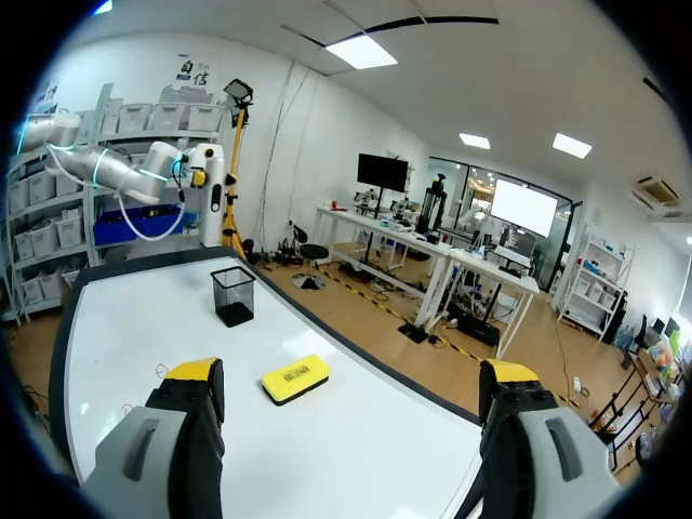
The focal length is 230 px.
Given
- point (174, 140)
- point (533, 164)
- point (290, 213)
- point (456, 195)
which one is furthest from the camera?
point (456, 195)

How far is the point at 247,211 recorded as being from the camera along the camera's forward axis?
240.4 centimetres

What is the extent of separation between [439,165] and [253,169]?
4.759 metres

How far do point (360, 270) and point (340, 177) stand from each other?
149.5cm

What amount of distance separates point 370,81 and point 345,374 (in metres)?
3.546

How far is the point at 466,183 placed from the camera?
16.152ft

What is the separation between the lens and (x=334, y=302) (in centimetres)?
213.9

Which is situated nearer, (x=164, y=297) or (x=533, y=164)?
(x=164, y=297)

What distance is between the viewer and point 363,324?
1.883 metres

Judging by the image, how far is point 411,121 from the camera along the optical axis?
12.479 feet

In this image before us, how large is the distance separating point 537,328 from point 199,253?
354.7 cm

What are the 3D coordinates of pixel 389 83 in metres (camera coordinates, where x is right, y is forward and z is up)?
(0.540, 2.449, 2.561)

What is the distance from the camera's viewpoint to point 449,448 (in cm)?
23.7

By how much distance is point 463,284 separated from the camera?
265.6cm

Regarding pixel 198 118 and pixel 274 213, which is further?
pixel 274 213

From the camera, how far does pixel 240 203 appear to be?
230.1 centimetres

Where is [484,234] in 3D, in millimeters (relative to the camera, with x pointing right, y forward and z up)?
(1627, 2430, 373)

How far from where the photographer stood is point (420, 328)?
1.924 m

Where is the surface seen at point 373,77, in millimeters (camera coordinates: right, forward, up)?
(301, 2336, 2567)

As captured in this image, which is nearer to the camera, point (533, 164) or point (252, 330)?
point (252, 330)

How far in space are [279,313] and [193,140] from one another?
206.3 cm

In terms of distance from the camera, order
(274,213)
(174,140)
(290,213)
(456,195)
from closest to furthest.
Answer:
(174,140)
(274,213)
(290,213)
(456,195)

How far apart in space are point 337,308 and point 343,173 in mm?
2240
